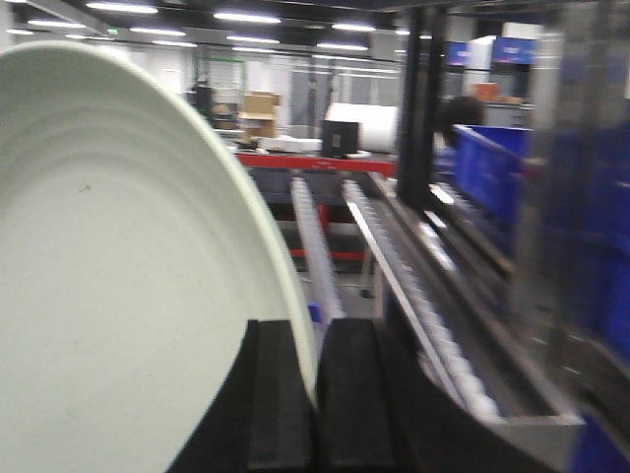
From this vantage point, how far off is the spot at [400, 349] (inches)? Approx. 3.7 in.
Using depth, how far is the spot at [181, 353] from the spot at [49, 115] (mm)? Approx. 91 mm.
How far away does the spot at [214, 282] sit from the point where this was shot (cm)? Approx. 15.3 cm.
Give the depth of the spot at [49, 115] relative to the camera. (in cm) Approx. 16.6 cm.
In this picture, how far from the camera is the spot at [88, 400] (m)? Approx. 0.168 m.
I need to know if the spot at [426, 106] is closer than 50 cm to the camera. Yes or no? No.
